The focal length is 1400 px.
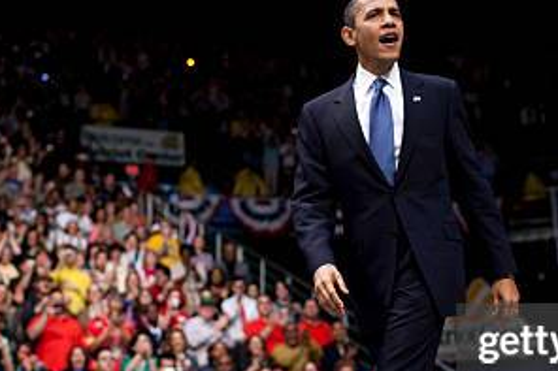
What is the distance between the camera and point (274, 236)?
65.5 ft

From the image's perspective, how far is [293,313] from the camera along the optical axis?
1547 cm

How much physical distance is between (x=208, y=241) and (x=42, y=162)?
264 cm

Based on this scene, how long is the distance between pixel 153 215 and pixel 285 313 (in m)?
3.39

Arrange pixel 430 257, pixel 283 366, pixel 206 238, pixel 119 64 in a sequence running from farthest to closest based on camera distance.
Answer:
pixel 119 64 → pixel 206 238 → pixel 283 366 → pixel 430 257

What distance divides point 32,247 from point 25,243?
0.68 ft

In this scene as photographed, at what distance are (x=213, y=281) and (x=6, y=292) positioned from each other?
322 cm

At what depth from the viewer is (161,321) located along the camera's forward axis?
13.2 meters

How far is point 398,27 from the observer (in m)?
4.07

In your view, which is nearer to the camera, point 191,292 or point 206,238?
point 191,292

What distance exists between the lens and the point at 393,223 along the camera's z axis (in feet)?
13.0

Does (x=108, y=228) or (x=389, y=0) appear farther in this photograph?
(x=108, y=228)

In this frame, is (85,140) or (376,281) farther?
(85,140)

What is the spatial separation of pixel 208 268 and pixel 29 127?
3754 mm

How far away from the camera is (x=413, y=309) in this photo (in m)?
3.92

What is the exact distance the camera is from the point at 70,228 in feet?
46.9

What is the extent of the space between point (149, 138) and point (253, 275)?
2.68m

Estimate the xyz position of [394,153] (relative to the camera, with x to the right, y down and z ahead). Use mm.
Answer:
(334, -92, 4028)

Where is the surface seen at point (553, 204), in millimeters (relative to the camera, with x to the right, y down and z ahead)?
(3970, 270, 20103)

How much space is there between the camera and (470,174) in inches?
162

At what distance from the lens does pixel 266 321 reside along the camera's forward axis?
14160mm

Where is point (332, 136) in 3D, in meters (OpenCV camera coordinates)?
(0.16, -0.14, 4.09)

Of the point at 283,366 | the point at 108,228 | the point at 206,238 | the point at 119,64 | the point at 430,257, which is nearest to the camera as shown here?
the point at 430,257
